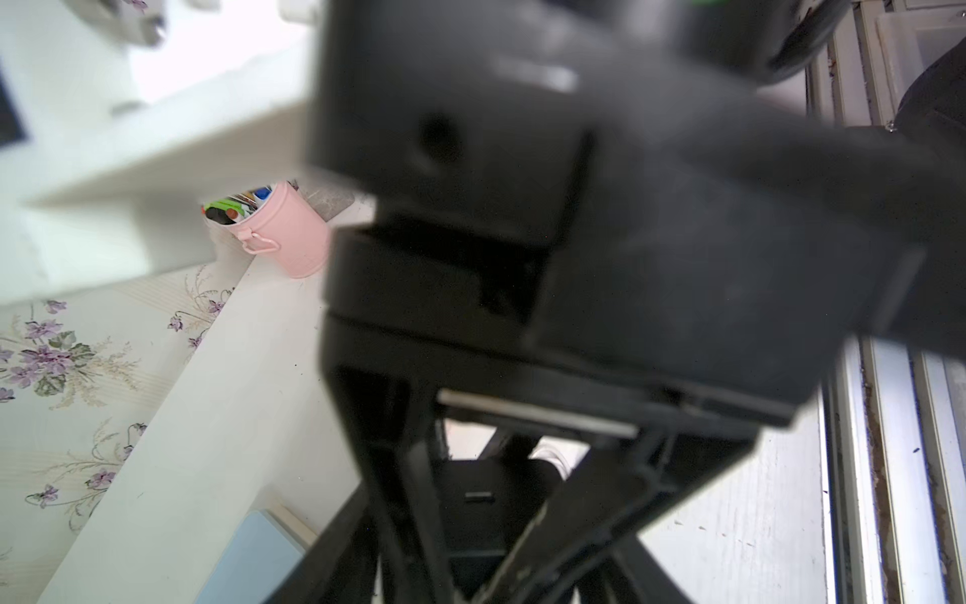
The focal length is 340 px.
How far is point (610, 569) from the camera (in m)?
0.067
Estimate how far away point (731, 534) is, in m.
0.251
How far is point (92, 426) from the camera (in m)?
0.425
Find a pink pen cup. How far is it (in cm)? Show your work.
Location: (287, 233)
Edge pixels: (260, 206), (315, 272)
Size in the image = sqrt((315 - 260)^2 + (272 - 206)^2) = 86 px
Physical size: about 10.9 cm
Depth = focal length * physical size / size in the image = 340 * 10.9 / 86 = 43.1 cm
